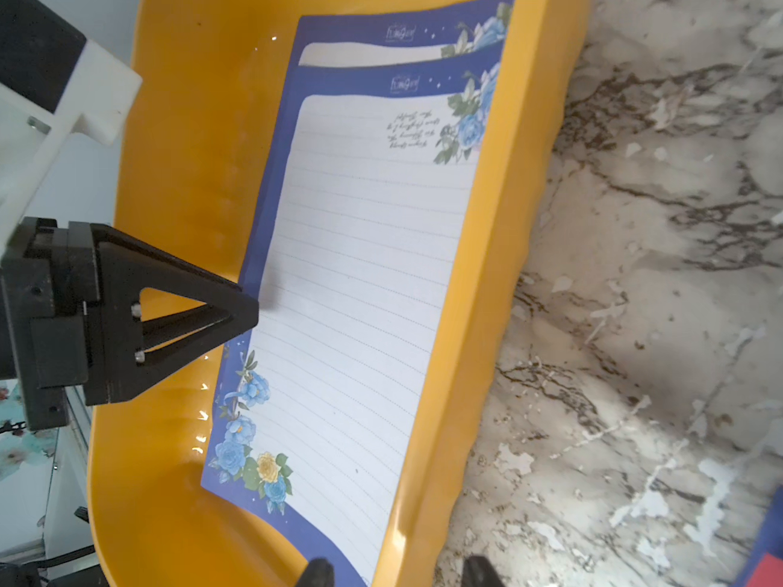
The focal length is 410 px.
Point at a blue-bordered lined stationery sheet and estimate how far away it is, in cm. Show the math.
Pixel: (377, 146)
Endpoints: (282, 532), (396, 65)
Apparent span = sqrt((396 - 282)^2 + (532 - 65)^2) = 481 px
True span: about 24.1 cm
Distance = focal length * true span / apparent span = 410 * 24.1 / 481 = 20.5 cm
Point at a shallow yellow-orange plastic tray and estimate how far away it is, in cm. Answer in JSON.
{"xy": [200, 568], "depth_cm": 25.8}
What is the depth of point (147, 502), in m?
0.287
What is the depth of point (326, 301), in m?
0.218
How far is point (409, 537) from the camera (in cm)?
11.4
